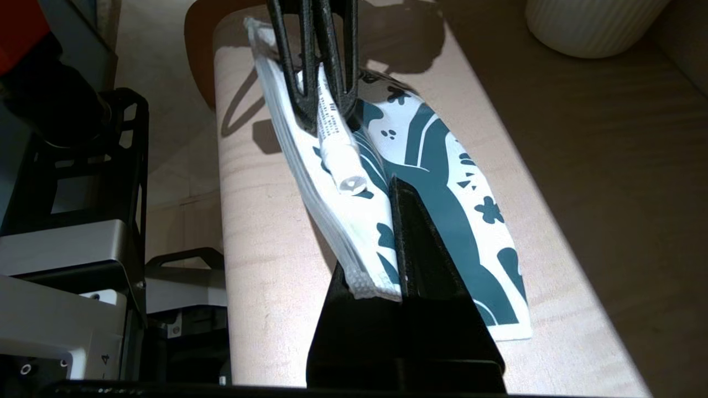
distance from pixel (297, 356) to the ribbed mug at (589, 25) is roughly 299mm
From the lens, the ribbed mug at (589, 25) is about 257mm away.
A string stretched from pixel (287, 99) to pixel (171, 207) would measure 1152mm.
